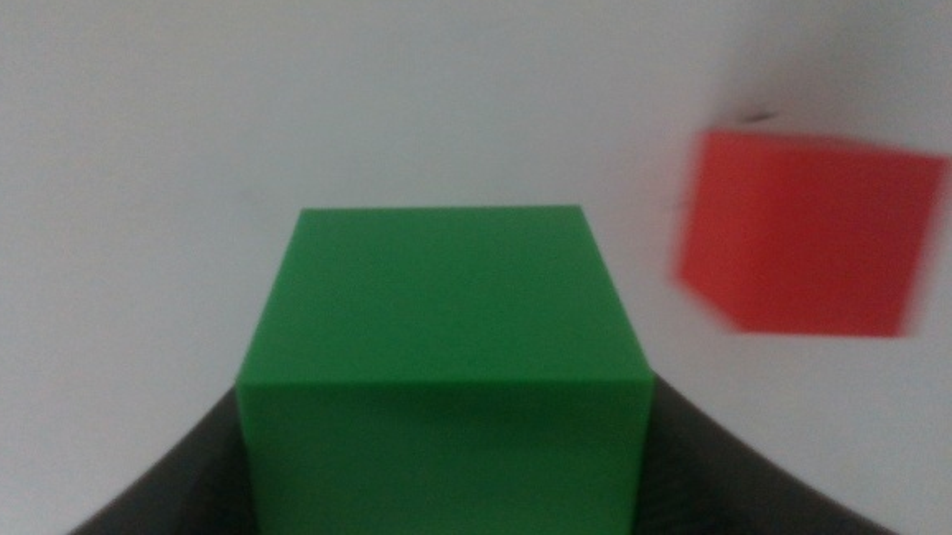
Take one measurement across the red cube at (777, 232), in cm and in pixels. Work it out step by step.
Physical size: about 6.4 cm
Edges: (684, 218), (920, 255)
Size in pixels = sqrt((920 - 684)^2 + (255 - 218)^2) = 239 px
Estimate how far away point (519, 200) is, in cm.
23.7
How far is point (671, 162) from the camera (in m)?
0.237
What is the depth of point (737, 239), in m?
0.191
